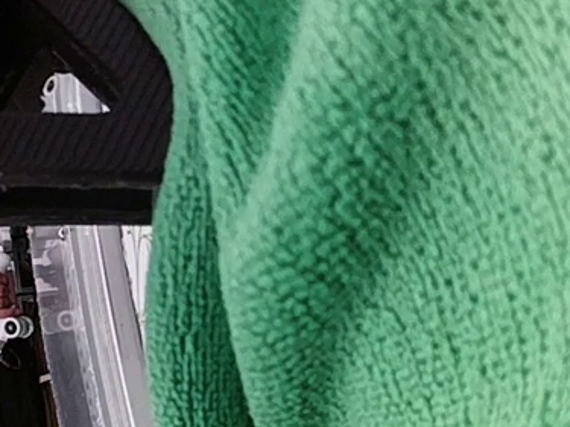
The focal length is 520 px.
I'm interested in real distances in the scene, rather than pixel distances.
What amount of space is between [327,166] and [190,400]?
40 mm

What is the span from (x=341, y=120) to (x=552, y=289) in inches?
1.13

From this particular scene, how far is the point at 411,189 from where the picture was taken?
0.183 feet

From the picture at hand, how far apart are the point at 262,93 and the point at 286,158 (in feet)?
0.033

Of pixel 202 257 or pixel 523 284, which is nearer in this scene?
pixel 523 284

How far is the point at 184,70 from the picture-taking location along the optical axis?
72 mm

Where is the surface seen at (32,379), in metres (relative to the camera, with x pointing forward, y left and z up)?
(0.878, 0.482, -0.319)

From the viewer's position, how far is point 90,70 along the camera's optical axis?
78 mm

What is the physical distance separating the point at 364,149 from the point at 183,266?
3.3 cm

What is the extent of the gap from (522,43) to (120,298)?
21.6cm

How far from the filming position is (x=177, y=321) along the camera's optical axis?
7.3 cm

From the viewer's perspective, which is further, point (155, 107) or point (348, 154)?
point (155, 107)

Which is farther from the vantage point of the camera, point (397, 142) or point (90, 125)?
point (90, 125)

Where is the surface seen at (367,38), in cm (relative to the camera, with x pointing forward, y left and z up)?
(5.2, -0.9, 1.8)

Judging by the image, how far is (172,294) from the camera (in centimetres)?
7.3

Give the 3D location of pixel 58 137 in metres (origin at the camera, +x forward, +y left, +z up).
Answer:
(0.074, 0.035, 0.012)

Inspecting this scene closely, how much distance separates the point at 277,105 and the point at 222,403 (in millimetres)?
43

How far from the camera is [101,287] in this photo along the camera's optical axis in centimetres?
24.2

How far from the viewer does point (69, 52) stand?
0.079 m

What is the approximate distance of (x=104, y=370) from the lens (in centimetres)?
26.1

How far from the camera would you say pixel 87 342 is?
0.288 m
